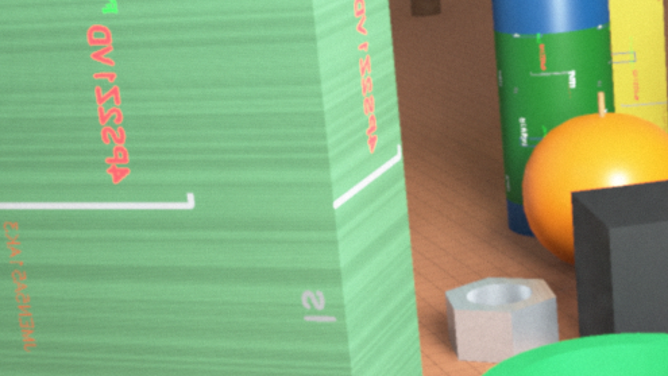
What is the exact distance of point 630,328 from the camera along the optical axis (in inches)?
21.02

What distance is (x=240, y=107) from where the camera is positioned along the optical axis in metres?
0.273

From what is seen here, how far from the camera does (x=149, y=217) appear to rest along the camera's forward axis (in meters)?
0.285

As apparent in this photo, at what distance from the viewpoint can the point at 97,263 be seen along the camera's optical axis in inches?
11.49

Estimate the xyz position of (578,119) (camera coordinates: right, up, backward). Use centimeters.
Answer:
(10.4, 2.9, -66.5)

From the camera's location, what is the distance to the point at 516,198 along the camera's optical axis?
0.732 m

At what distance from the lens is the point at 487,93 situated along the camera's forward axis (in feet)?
3.530

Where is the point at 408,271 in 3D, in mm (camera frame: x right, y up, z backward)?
(15, -16, -307)

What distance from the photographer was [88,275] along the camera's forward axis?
0.962 ft

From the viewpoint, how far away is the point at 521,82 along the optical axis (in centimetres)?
71.2

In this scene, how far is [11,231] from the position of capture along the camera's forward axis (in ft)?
0.974
